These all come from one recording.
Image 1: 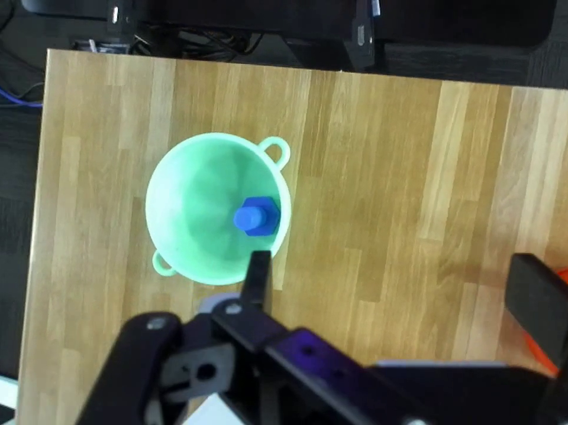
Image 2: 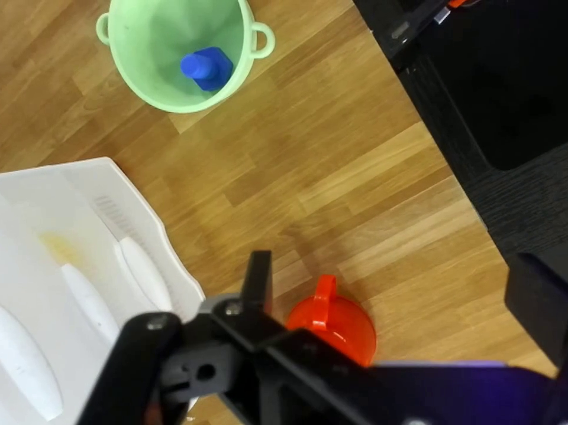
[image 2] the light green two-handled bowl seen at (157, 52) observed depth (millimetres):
508
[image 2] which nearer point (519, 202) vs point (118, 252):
point (118, 252)
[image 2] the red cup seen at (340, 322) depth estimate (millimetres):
463
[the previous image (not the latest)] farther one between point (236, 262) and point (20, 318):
point (20, 318)
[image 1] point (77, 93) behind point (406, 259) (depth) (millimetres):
96
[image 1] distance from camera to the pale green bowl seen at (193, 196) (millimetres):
504
